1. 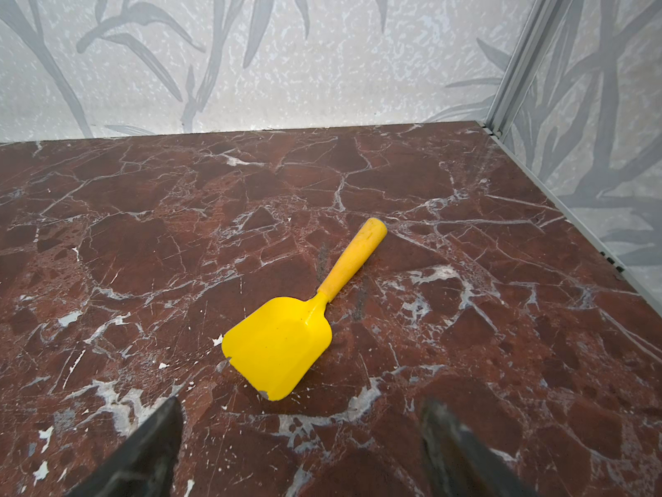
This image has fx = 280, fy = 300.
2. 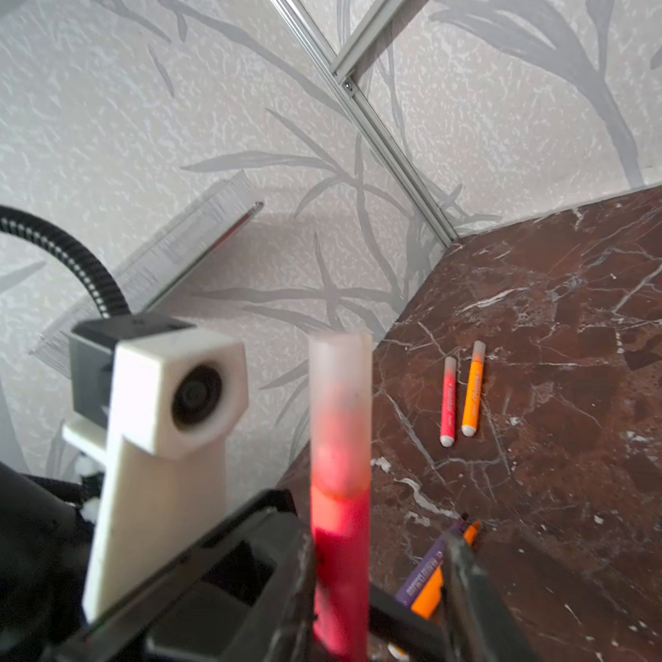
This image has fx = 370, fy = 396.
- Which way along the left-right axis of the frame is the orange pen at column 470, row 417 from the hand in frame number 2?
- right
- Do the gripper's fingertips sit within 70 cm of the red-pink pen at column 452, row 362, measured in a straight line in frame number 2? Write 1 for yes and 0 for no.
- 1
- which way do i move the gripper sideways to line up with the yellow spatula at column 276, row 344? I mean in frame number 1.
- left
